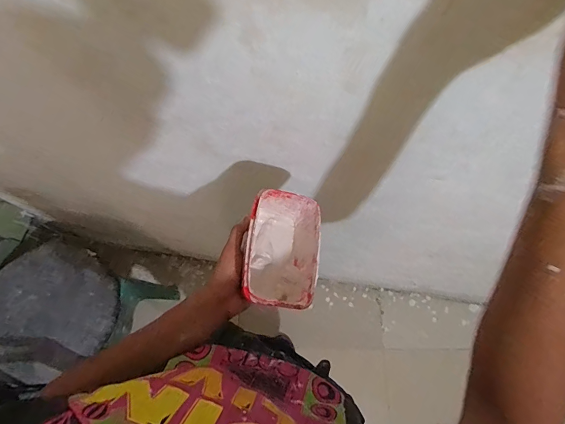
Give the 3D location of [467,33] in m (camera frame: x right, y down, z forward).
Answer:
(0.163, -0.157, 0.323)

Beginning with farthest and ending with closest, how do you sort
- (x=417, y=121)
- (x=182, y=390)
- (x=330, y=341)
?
(x=330, y=341), (x=417, y=121), (x=182, y=390)

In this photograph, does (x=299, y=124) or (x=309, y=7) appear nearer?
(x=309, y=7)

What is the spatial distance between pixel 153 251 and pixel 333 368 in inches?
35.61

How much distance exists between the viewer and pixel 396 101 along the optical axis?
412 millimetres

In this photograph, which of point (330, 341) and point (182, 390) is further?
point (330, 341)

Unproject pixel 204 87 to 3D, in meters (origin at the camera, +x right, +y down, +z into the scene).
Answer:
(-0.099, -0.158, 0.465)

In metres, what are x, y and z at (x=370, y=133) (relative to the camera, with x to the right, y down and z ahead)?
(0.116, -0.103, 0.481)

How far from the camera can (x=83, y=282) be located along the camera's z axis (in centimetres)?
100.7

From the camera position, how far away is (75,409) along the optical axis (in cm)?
27.1

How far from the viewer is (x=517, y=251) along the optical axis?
0.273 m

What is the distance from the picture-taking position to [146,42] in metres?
0.406

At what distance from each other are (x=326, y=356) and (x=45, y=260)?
1.079m

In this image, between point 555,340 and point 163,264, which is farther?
point 163,264

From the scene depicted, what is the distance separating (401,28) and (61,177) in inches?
48.20

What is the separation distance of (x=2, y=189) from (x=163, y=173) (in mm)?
704

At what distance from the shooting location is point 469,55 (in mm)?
341

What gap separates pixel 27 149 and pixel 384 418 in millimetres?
1529

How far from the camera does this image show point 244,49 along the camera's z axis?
38.6 cm

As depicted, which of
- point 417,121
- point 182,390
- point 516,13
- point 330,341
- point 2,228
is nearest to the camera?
point 516,13

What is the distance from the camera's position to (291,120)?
19.97 inches

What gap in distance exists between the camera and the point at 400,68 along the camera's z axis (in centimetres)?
37.1

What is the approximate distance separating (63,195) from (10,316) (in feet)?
1.397
